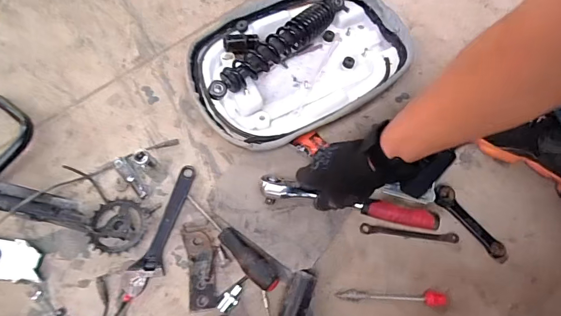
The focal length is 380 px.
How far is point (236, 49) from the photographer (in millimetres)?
658

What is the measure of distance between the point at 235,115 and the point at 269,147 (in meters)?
0.103

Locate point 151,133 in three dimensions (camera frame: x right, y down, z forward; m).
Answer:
(-0.214, -0.041, 0.634)

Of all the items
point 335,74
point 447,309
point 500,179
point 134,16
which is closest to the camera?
point 447,309

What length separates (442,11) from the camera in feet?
2.376

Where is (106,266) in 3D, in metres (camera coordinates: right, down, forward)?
(-0.252, 0.157, 0.552)

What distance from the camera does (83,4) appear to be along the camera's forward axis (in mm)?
746

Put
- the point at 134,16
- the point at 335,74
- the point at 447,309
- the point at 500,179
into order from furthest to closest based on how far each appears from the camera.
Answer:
the point at 134,16, the point at 335,74, the point at 500,179, the point at 447,309

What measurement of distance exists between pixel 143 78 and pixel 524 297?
2.250ft

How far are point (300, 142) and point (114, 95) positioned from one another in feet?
1.096

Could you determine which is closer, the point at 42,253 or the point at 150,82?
the point at 42,253

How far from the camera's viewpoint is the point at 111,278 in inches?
21.50

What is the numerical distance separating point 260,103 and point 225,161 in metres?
0.110

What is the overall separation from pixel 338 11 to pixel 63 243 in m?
0.582

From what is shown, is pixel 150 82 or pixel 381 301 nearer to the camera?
pixel 381 301

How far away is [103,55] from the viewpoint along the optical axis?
2.287ft

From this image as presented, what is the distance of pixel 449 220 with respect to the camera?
562 mm

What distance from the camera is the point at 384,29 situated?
0.669 m

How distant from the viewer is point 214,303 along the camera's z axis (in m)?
0.524

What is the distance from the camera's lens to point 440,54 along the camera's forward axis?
2.227ft

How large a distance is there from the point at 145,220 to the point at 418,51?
1.781 ft

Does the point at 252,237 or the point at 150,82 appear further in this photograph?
the point at 150,82

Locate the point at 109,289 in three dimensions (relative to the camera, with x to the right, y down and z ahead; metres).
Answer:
(-0.241, 0.185, 0.539)
